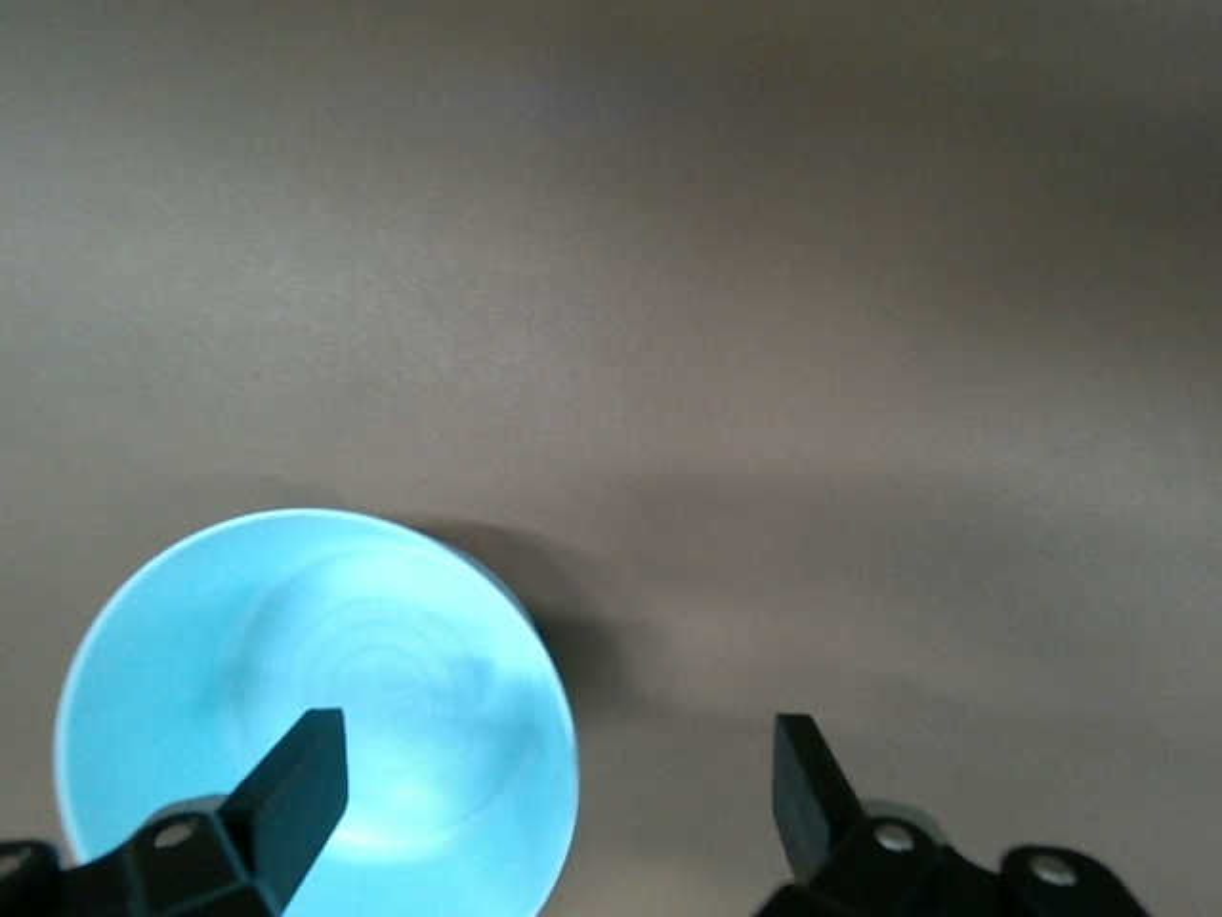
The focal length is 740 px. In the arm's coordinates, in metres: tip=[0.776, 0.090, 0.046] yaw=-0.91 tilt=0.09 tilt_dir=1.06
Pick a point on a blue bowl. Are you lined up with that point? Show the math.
Blue bowl: pixel (273, 616)
Where the gripper would land: (567, 730)
Gap right in the image ≈ -0.082 m
Gap up in the image ≈ 0.018 m
Image right, in the arm's axes = (cos(yaw), sin(yaw)) = (cos(-0.91), sin(-0.91)) = (0.614, -0.790)
Image up, in the arm's axes = (-sin(yaw), cos(yaw)) = (0.790, 0.614)
Move = gap right × image right + gap up × image up = -0.082 × (0.614, -0.790) + 0.018 × (0.790, 0.614) = (-0.036, 0.076) m
Target = tip + move = (0.776, 0.090) + (-0.036, 0.076) = (0.740, 0.166) m
Distance to move = √((-0.036)² + 0.076²) = 0.084 m
Lined up (within 0.02 m)? 0.084 ≥ 0.02, so no
